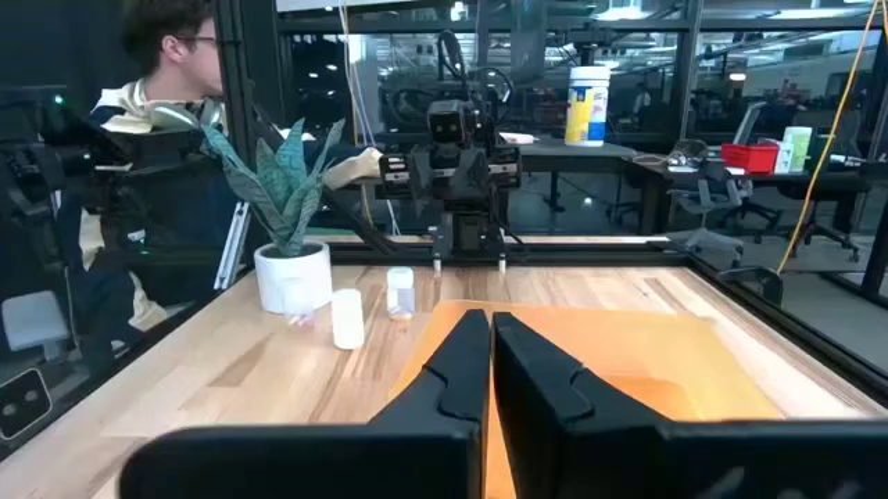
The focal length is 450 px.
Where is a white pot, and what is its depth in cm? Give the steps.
Location: (307, 268)
Edge pixels: (258, 280), (331, 272)
Apparent size = sqrt((331 - 258)^2 + (280 - 272)^2) = 73 px
Physical size ≈ 9.3 cm
Distance = focal length * physical size / apparent size = 450 * 9.3 / 73 = 57.3 cm
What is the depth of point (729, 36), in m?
3.375
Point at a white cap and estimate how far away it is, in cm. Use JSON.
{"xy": [398, 277], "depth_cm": 56.8}
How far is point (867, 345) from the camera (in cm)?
219.8
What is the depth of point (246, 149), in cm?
68.0
